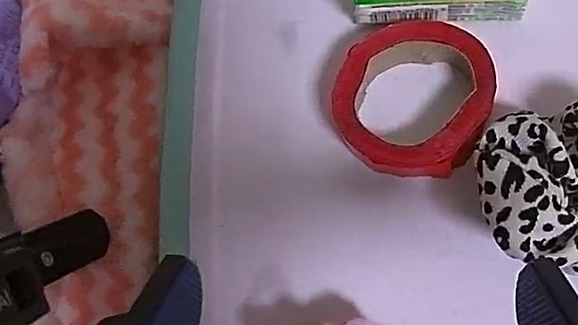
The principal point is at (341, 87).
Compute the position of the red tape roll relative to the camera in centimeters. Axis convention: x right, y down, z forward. 2.0, -2.6, 19.1
